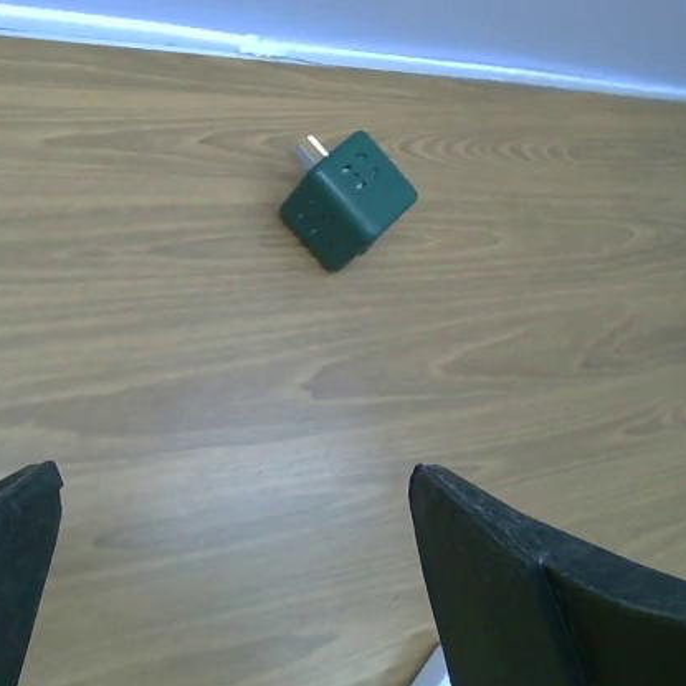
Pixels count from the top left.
### Would a small move of the gripper to the camera's right take it farther from the dark green cube plug?
no

### If this image were spun half a turn, would the gripper appear right of the dark green cube plug?
yes

